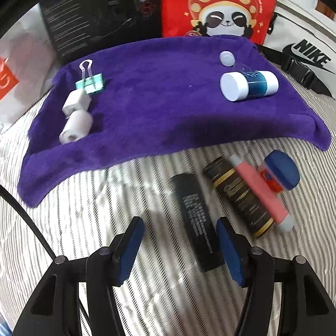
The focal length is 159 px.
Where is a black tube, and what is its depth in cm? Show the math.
Location: (197, 222)
Opposite edges: (183, 226), (209, 217)
Apparent size = sqrt((209 - 183)^2 + (226 - 217)^2) = 28 px
Real size: about 2.1 cm
Distance from the camera = focal length * real size / apparent size = 159 * 2.1 / 28 = 11.9 cm
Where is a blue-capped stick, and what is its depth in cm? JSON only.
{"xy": [280, 173], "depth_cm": 10.8}
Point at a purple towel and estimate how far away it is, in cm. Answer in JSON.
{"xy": [156, 109], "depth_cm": 16.1}
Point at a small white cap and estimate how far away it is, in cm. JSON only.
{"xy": [227, 58], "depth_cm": 18.9}
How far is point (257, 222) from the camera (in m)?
0.116
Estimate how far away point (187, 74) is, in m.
0.186
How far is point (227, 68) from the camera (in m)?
0.199
